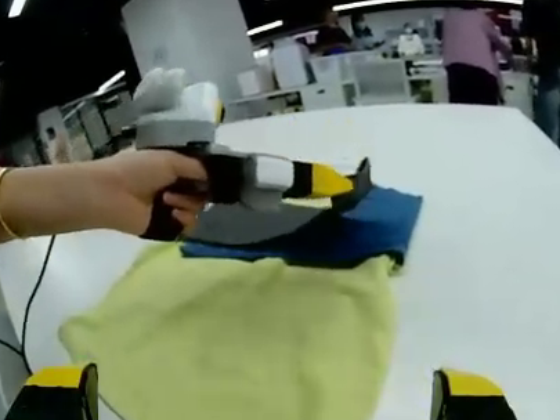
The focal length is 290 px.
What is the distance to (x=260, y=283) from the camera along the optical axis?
0.295 metres

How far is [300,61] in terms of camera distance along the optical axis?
238.9 cm

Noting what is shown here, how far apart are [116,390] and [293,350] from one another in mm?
168

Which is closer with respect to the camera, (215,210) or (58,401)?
(58,401)

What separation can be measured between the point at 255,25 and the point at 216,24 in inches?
97.76

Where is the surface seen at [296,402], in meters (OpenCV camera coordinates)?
(0.014, 0.131, 0.169)

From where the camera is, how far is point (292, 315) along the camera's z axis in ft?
0.807

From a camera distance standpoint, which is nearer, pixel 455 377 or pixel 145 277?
pixel 455 377

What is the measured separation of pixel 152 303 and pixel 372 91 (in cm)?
234.7

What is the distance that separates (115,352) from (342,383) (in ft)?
0.740

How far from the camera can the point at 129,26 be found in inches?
109.02

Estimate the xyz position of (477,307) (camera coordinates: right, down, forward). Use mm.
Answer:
(171, 78, 200)

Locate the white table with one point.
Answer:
[519,239]

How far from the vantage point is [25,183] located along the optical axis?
0.490 ft

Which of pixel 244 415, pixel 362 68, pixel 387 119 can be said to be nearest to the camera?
pixel 244 415

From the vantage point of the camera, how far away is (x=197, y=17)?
8.742ft

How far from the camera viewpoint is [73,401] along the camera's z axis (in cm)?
6.0

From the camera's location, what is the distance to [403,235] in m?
0.297
